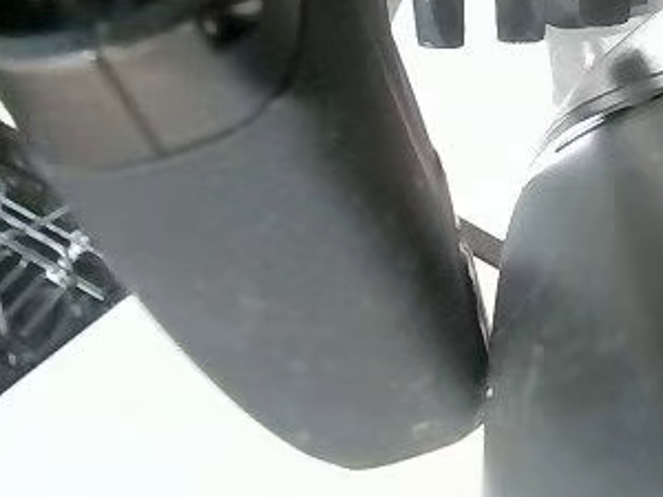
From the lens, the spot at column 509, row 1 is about 13.5 cm away.
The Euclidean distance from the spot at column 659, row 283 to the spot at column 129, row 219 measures 5.5 cm.
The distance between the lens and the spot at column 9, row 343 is 63.0 cm.
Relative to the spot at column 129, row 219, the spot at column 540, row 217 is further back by 3.7 cm.
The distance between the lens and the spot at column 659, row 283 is 7.2 cm.
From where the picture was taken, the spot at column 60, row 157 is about 5.4 cm away.
